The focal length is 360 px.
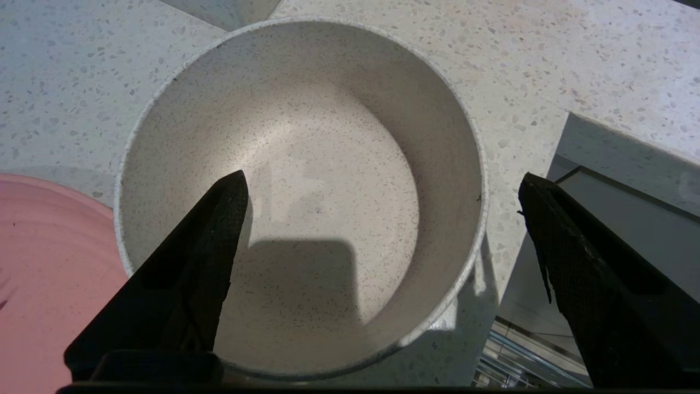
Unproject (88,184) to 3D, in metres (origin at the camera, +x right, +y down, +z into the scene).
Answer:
(-0.126, -0.009, 0.173)

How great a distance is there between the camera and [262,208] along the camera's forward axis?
16.5cm

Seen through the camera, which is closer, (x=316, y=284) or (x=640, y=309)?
(x=640, y=309)

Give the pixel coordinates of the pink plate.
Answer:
(50, 273)

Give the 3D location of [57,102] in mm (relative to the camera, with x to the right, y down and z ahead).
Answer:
(-150, -52, 184)

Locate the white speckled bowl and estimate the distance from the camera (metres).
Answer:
(306, 164), 0.169 metres

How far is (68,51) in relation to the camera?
19.2cm

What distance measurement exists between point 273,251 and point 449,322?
0.086m

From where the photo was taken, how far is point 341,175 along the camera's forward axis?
169 millimetres

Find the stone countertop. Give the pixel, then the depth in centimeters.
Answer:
[547,65], 20.7 centimeters

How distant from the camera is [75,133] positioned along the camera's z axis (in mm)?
179

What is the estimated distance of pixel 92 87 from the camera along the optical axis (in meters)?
0.186

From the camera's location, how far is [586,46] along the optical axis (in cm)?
21.2

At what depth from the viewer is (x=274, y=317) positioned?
0.498 ft

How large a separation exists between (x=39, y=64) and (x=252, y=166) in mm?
136

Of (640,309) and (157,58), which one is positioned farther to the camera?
(157,58)

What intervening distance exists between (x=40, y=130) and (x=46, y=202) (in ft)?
0.165

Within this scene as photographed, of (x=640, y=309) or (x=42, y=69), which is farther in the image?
(x=42, y=69)

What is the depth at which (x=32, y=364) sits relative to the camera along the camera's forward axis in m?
0.144

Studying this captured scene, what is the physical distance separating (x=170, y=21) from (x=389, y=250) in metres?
0.168
